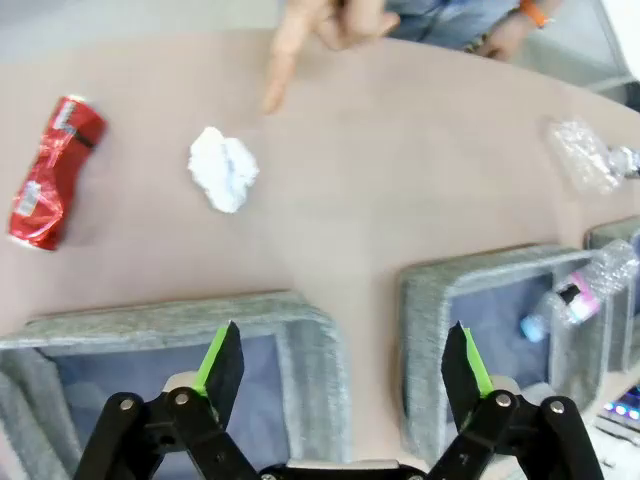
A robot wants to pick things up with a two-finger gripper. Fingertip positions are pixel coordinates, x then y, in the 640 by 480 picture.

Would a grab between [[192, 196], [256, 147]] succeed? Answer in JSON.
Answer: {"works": true}

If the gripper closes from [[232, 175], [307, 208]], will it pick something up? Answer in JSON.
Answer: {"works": false, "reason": "finger_hits_object"}

